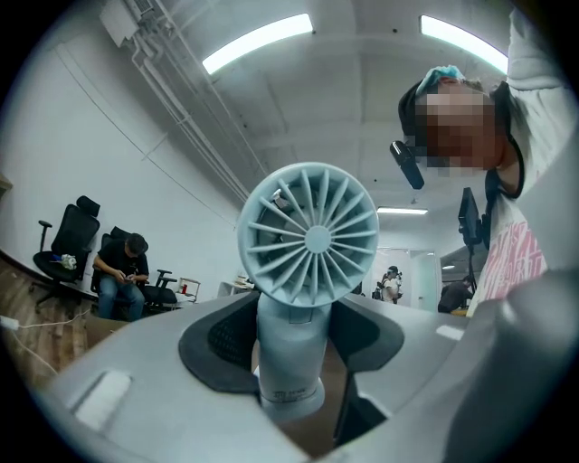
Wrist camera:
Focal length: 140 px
Q1. What's the z-distance of the surface at x=373, y=136 from the camera? Answer in a sentence.
A1. The surface at x=373, y=136 has a depth from the camera of 218 centimetres.

Q2. What distance is there between the surface at x=373, y=136 and the surface at x=207, y=164? Answer in a sentence.
A2. A straight line from the surface at x=373, y=136 to the surface at x=207, y=164 would be 343 centimetres long.

Q3. How far into the scene is the surface at x=239, y=171, counting from the camera? Answer in a sentence.
A3. From the lens, the surface at x=239, y=171 is about 322 centimetres away.

Q4. The surface at x=207, y=188 is further than the surface at x=293, y=112 by how much? Answer in a sentence.
A4. Relative to the camera, the surface at x=207, y=188 is deeper than the surface at x=293, y=112 by 44 centimetres.

Q5. What's the depth to the surface at x=228, y=273? Answer in a sentence.
A5. The surface at x=228, y=273 sits 323 centimetres from the camera.

